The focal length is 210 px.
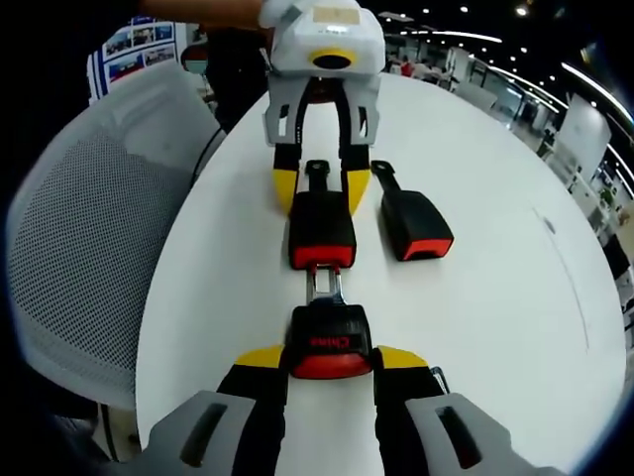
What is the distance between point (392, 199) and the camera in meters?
0.187

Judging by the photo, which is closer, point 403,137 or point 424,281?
point 424,281

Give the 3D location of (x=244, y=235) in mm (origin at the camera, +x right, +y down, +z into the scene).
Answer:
(-76, -10, 191)

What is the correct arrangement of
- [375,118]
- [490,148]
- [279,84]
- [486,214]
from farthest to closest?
[490,148] > [486,214] > [375,118] > [279,84]

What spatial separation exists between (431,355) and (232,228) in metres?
0.211

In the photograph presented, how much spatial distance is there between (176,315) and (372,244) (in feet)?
0.614

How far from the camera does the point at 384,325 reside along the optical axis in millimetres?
145

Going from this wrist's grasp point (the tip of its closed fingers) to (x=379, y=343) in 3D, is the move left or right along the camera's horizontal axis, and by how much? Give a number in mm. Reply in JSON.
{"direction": "right", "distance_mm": 36}

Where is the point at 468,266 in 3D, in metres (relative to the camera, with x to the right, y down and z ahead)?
(0.146, 0.020, 0.177)

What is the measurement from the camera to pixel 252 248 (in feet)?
0.600

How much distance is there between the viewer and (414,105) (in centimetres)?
51.3

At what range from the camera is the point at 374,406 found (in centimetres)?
11.0

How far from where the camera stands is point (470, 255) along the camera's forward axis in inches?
7.27

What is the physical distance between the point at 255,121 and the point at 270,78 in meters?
0.287

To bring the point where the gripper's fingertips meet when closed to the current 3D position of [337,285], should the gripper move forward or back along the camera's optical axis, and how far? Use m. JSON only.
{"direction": "forward", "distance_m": 0.033}

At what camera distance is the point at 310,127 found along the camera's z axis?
339 millimetres

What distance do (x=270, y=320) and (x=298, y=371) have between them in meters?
0.052

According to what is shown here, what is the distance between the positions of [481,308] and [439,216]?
98mm

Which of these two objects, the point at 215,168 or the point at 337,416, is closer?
the point at 337,416

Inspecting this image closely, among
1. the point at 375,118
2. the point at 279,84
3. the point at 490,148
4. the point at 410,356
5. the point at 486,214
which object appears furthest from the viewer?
the point at 490,148

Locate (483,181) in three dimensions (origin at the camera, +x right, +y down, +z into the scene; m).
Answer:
(0.278, -0.112, 0.276)

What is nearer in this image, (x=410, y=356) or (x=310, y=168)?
(x=410, y=356)

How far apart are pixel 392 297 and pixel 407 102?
2.159 ft

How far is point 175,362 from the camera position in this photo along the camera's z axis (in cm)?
11.7

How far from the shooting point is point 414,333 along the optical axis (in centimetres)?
14.1

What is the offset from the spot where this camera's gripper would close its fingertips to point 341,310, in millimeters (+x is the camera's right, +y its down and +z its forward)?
(7, -21, 2)

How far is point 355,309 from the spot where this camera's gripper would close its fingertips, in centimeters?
2.7
